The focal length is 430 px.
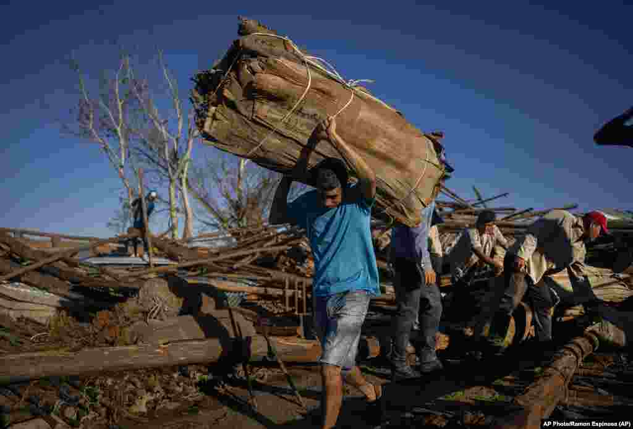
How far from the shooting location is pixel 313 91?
2994 mm

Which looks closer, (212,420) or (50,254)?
(212,420)

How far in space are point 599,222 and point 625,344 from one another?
54.3 inches

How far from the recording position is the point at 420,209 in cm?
334

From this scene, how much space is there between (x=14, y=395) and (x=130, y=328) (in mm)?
1048

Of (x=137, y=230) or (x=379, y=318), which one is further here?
(x=137, y=230)

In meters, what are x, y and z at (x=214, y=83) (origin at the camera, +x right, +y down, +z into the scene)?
(-0.73, -0.93, 3.03)

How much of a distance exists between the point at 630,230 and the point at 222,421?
26.5 ft

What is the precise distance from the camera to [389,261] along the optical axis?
5.00 meters

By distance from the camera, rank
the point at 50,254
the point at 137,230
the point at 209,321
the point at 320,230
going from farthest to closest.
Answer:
the point at 137,230 > the point at 50,254 > the point at 209,321 > the point at 320,230

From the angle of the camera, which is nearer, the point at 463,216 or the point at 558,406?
the point at 558,406

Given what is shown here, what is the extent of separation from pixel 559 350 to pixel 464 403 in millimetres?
1080

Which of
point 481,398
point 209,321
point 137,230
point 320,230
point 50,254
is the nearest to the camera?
point 320,230

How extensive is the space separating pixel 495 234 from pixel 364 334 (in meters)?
2.93

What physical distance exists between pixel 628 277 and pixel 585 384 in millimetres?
3192

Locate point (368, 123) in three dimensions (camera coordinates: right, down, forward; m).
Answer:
(0.39, -0.67, 3.15)

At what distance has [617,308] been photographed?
6.03m

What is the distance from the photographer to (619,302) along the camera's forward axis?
20.2ft

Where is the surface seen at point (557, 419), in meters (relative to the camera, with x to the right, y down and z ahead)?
(1.68, 1.42, 2.96)

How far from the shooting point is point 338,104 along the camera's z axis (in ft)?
10.0

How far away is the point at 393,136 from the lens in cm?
323

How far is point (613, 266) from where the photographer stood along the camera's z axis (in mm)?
6672

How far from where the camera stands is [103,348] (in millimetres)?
3402
